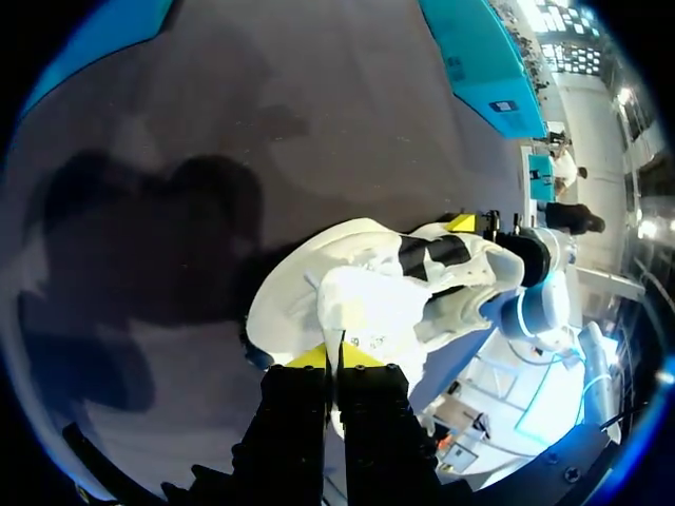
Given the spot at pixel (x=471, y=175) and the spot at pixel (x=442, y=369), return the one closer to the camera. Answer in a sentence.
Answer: The spot at pixel (x=471, y=175) is closest.
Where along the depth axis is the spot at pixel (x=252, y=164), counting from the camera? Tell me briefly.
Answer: 0.143 meters.
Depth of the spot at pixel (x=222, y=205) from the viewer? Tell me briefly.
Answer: Looks like 0.137 meters.
